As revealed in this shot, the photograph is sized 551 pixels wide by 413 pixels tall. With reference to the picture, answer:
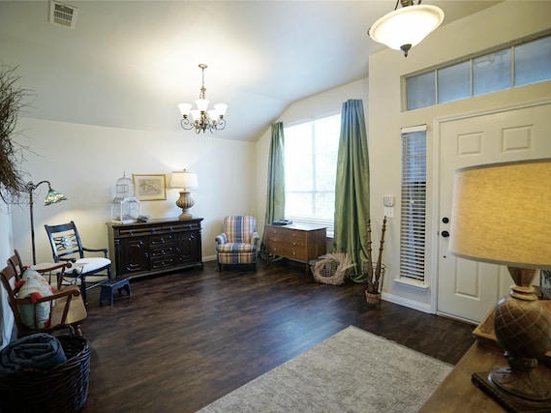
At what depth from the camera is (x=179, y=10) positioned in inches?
105

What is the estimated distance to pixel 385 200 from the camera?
3.55 m

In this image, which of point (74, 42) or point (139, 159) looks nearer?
point (74, 42)

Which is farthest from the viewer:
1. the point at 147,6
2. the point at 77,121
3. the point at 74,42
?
the point at 77,121

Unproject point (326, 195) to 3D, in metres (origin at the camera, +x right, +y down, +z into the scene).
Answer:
(0.89, -0.19, 5.03)

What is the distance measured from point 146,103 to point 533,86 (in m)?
4.61

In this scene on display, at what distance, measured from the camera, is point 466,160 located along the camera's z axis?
290 centimetres

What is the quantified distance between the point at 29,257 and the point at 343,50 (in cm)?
502

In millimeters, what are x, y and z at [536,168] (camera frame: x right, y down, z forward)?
(725, -105, 812)

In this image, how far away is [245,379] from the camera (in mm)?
2142

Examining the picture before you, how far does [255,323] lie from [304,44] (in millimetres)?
3214

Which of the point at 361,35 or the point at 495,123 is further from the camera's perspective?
the point at 361,35

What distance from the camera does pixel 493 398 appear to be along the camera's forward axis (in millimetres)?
951

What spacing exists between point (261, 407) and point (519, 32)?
3695mm

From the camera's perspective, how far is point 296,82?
4.45 meters

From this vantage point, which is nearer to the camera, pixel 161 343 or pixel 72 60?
pixel 161 343

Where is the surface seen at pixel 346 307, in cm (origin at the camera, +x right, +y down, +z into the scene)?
(84, 120, 343)

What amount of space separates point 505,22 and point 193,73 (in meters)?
3.47

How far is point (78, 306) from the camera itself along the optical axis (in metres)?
2.46

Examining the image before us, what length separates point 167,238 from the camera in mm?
4669

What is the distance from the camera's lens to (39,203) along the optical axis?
3964 millimetres

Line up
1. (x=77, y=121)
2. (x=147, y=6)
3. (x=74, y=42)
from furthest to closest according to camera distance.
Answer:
(x=77, y=121) → (x=74, y=42) → (x=147, y=6)

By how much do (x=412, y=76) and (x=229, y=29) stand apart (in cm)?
214
